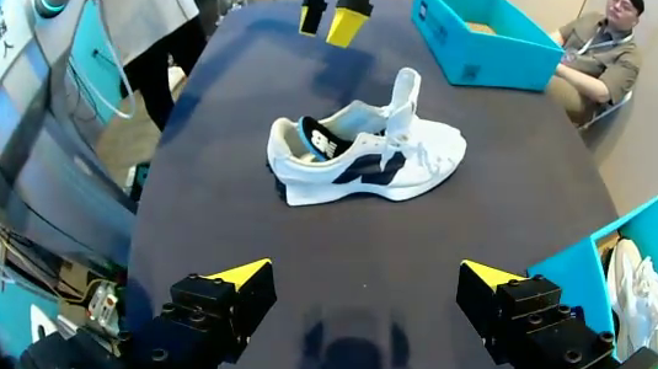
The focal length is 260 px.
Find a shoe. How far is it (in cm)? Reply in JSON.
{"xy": [383, 151], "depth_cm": 32.0}
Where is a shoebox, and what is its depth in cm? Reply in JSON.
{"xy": [485, 41], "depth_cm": 43.7}
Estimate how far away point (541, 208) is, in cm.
37.9
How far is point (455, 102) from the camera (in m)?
0.504
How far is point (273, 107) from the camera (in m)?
0.471
